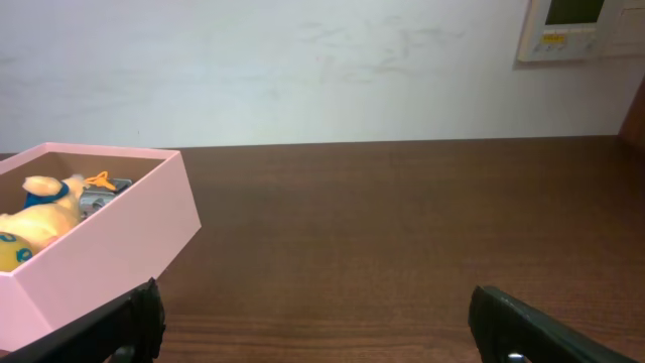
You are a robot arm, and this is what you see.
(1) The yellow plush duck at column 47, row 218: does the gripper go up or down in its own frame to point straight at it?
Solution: down
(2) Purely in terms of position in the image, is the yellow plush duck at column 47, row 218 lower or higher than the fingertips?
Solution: higher
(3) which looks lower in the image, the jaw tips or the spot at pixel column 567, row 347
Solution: the spot at pixel column 567, row 347
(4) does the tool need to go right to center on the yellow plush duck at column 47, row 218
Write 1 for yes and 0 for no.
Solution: 0
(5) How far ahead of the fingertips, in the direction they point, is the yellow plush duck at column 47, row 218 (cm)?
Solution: about 21.1 cm
